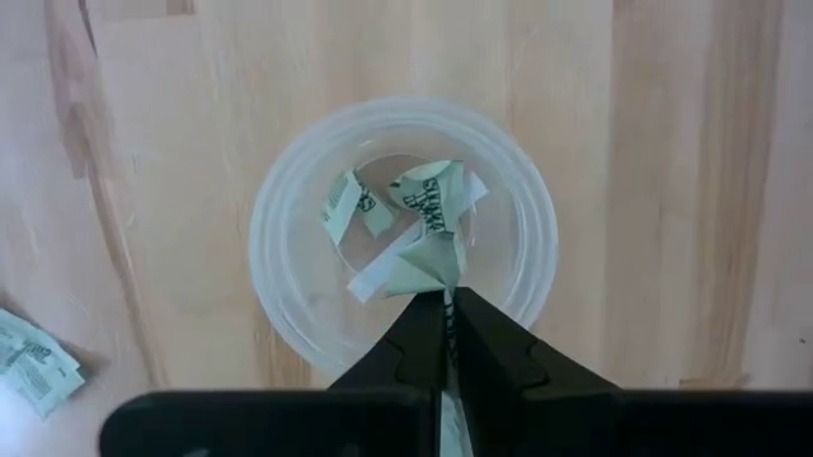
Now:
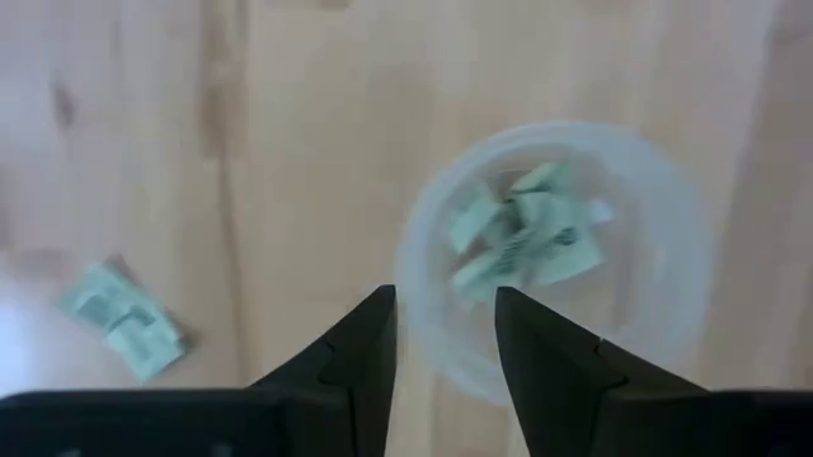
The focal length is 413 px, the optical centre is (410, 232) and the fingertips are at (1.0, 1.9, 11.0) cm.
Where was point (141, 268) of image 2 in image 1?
[28, 300]
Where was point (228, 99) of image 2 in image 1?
[90, 117]
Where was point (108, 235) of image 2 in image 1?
out of view
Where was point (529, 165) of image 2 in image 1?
[399, 149]
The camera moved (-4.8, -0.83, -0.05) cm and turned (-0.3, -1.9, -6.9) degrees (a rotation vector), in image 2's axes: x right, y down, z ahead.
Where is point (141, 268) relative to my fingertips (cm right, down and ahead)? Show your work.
Match in image 1: (28, 300)
Lens distortion: small
With the camera's turn undone = (28, 300) rotated by (0.3, 1.9, 6.9) degrees = (48, 252)
Shift in x = 48 - 141 = -93 px
Pixels from centre = 48 - 410 = -362 px
Depth = (focal length × move right - pixels from centre × move ahead) / shift = (413 × (-4.8) - (-362) × (-0.05)) / (-93) = (-1982.4 - 18.1) / (-93) = -2000.5 / (-93) = 21.5 cm
Right of the camera = (x - centre x) × depth / focal length = (141 - 410) × 21.5 / 413 = -14.0 cm
Down from the camera = (y - centre y) × depth / focal length = (268 - 232) × 21.5 / 413 = 1.9 cm
Offset = (right, down, depth) - fingertips = (-14.0, 1.9, 21.5) - (1.0, 1.9, 11.0) = (-15.0, 0.0, 10.5) cm
Is that point where the fingertips would close? no
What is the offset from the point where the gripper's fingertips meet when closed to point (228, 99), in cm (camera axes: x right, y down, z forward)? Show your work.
Match in image 1: (90, 117)
Lens distortion: small
With the camera's turn undone = (90, 117) rotated by (0.3, 1.9, 6.9) degrees = (127, 81)
Shift in x = 127 - 228 = -101 px
Pixels from centre = 127 - 410 = -283 px
Depth = (focal length × move right - pixels from centre × move ahead) / shift = (413 × (-4.8) - (-283) × (-0.05)) / (-101) = (-1982.4 - 14.15) / (-101) = -1996.55 / (-101) = 19.8 cm
Right of the camera = (x - centre x) × depth / focal length = (228 - 410) × 19.8 / 413 = -8.7 cm
Down from the camera = (y - centre y) × depth / focal length = (99 - 232) × 19.8 / 413 = -6.4 cm
Offset = (right, down, depth) - fingertips = (-8.7, -6.4, 19.8) - (1.0, 1.9, 11.0) = (-9.7, -8.3, 8.8) cm
Is that point where the fingertips would close? no
